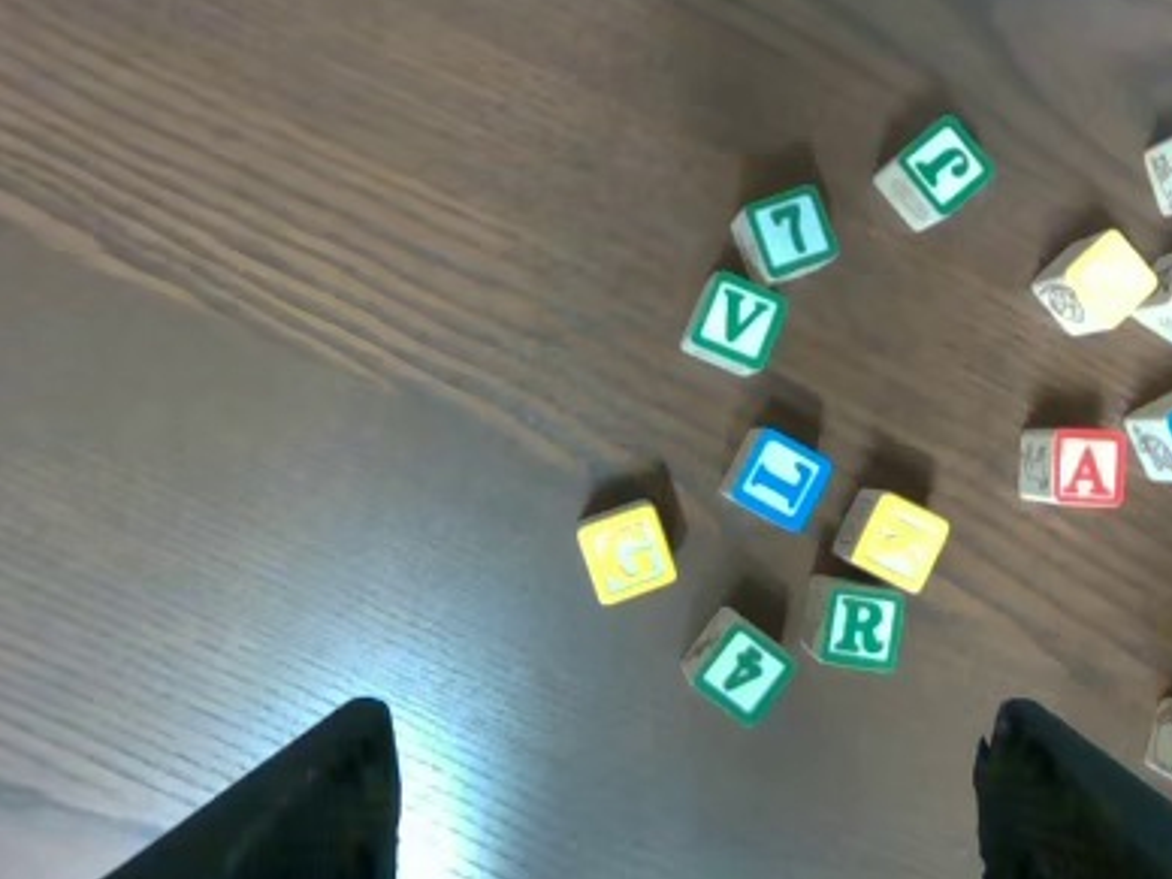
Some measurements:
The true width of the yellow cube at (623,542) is 30 mm.
